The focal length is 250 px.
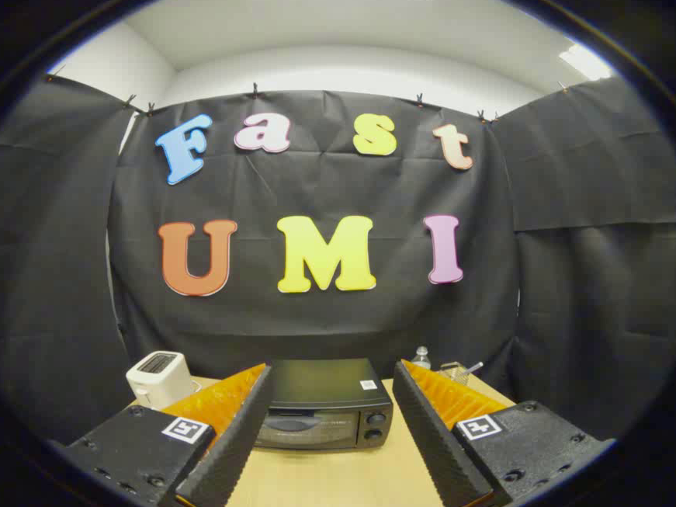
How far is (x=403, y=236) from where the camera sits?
35.67 inches

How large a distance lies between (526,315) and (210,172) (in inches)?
60.98

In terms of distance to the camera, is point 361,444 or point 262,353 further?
point 262,353

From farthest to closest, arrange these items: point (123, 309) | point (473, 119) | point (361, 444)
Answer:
point (473, 119) → point (123, 309) → point (361, 444)

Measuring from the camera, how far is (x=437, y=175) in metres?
0.945

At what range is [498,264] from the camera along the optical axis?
0.949 meters

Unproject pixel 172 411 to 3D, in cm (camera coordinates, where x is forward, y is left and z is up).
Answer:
(6.5, 7.0, -7.5)

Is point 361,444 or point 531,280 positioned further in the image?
point 531,280

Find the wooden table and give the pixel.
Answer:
(341,487)

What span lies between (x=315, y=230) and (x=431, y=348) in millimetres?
696

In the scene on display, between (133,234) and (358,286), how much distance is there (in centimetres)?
93.3

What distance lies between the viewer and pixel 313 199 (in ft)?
2.867

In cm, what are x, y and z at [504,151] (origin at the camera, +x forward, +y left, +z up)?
(99.9, -88.5, 64.2)

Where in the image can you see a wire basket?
(457, 370)

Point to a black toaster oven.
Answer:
(323, 405)

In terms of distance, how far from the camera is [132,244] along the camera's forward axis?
745mm

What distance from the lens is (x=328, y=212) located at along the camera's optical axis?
0.879m

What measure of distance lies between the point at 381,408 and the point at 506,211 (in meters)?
1.112

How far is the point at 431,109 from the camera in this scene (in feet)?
3.264

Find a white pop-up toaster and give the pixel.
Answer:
(160, 378)

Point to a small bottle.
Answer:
(422, 357)

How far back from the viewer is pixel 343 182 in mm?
892
